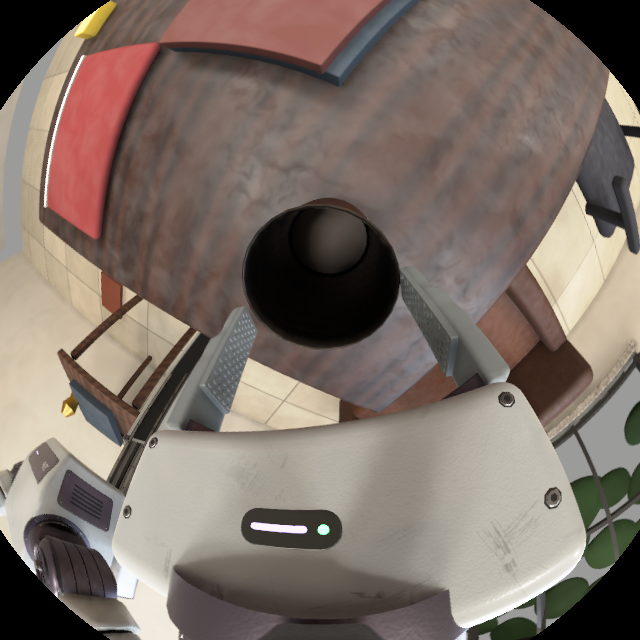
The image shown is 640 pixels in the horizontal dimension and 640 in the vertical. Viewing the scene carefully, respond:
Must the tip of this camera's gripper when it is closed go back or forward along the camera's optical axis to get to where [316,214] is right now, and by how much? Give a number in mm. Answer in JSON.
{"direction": "forward", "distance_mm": 92}

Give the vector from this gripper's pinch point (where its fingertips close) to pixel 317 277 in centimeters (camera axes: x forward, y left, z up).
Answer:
(12.1, 0.5, 3.8)

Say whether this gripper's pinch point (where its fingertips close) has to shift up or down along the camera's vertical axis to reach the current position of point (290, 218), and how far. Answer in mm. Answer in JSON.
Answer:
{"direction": "up", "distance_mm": 85}

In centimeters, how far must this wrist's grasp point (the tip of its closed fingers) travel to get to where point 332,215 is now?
13.8

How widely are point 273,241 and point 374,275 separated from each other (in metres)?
0.092

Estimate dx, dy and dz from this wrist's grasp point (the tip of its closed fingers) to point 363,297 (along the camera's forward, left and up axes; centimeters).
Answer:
(4.8, -3.5, 0.7)

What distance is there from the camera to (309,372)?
372 millimetres

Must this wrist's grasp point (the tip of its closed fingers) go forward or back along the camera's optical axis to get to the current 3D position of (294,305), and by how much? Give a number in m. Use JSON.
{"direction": "forward", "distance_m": 0.051}

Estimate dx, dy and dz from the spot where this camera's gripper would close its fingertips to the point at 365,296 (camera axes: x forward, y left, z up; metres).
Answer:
(0.046, -0.036, 0.008)

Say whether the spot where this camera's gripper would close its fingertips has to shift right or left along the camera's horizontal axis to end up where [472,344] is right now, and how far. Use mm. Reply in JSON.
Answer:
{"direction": "right", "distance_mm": 50}

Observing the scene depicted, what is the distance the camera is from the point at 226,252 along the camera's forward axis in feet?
0.892

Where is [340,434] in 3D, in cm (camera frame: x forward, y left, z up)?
(4.4, -0.4, -2.4)

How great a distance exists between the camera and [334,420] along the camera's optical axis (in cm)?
174.8

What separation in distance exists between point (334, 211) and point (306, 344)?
0.156 meters

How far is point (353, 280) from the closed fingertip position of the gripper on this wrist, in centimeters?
10.3

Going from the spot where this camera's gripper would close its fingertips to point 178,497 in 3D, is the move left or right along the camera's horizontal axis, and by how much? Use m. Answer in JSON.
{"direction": "left", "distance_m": 0.035}

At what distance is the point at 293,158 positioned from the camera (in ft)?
0.680

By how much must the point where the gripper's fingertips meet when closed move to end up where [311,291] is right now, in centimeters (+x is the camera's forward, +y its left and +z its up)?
(8.7, 1.1, 1.7)

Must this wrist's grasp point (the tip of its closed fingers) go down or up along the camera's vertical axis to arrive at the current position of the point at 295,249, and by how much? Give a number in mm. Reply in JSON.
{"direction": "up", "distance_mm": 71}
